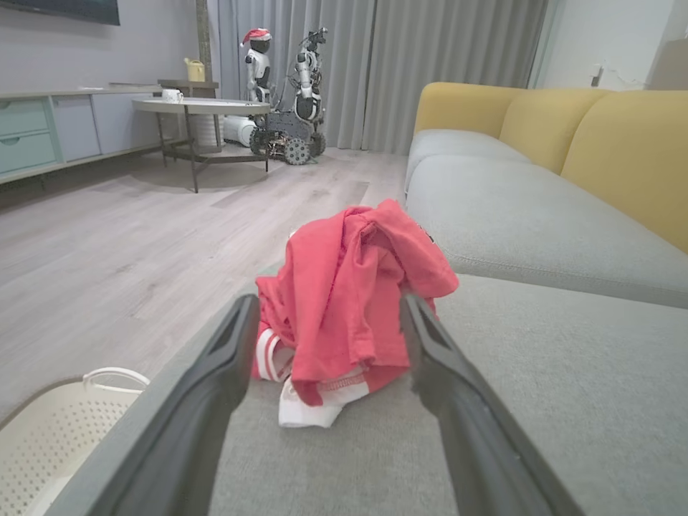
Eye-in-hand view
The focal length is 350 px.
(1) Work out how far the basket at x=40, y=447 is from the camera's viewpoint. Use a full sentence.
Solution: The basket at x=40, y=447 appears at a camera distance of 1.7 feet.
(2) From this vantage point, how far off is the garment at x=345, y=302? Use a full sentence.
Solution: From where the picture was taken, the garment at x=345, y=302 is about 0.8 feet away.
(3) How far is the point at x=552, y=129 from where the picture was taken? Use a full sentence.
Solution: The point at x=552, y=129 lies at roughly 5.5 feet from the camera.
